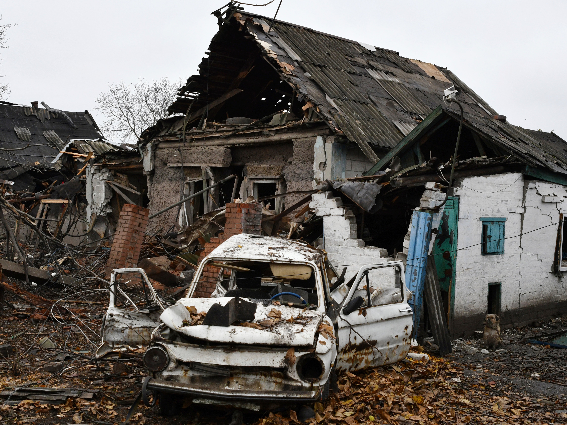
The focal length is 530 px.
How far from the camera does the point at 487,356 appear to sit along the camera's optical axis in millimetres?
7379

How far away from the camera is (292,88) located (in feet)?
35.0

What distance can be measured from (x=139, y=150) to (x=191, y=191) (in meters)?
2.35

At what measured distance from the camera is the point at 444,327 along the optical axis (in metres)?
7.40

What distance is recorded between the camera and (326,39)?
1452 cm

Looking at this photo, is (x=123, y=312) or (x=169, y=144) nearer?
(x=123, y=312)

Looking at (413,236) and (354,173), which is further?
(354,173)

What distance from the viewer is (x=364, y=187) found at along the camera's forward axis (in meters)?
8.43

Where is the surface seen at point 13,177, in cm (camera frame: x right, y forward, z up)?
(-1199, 2399, 158)

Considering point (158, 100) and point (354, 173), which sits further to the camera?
point (158, 100)

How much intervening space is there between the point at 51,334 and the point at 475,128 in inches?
278

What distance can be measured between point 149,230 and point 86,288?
4.54 meters

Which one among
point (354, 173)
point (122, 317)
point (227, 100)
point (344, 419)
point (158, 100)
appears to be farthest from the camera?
point (158, 100)

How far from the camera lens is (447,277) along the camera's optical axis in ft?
26.2

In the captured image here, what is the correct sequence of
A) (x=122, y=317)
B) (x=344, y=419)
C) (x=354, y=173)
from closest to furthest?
(x=344, y=419) < (x=122, y=317) < (x=354, y=173)

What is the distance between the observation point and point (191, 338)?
4.37 m

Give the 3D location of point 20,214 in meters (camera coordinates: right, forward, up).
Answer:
(-4.18, 8.60, -0.03)

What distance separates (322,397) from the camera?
446cm

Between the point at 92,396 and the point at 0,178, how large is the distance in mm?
21170

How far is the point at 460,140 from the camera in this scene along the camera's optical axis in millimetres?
10264

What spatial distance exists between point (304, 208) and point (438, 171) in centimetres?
273

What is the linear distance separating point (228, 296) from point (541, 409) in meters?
3.33

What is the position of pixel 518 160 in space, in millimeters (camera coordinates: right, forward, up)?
(3767, 8291, 827)
